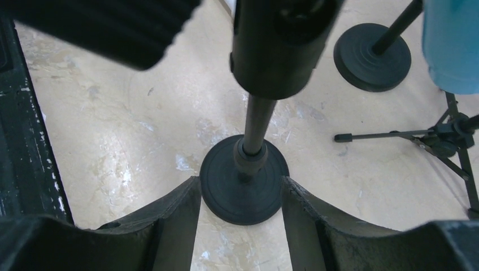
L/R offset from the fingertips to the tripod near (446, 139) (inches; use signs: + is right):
8.9
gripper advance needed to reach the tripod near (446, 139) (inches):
3.9
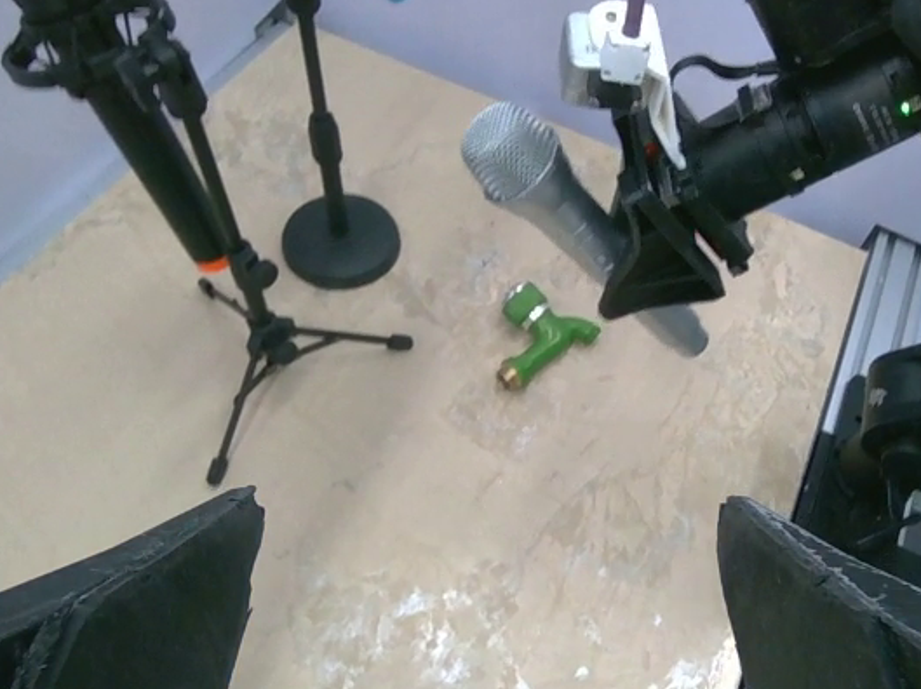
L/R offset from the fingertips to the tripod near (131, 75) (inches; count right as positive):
-7.5
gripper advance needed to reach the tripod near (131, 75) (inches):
11.0
